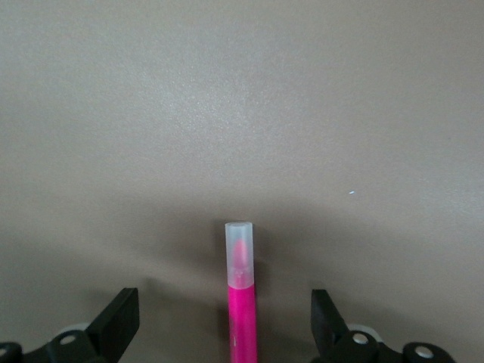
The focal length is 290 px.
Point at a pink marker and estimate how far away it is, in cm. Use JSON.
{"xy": [237, 232], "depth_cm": 16.2}
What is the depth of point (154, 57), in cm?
16.3
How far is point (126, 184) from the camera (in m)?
0.167
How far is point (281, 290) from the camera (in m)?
0.171
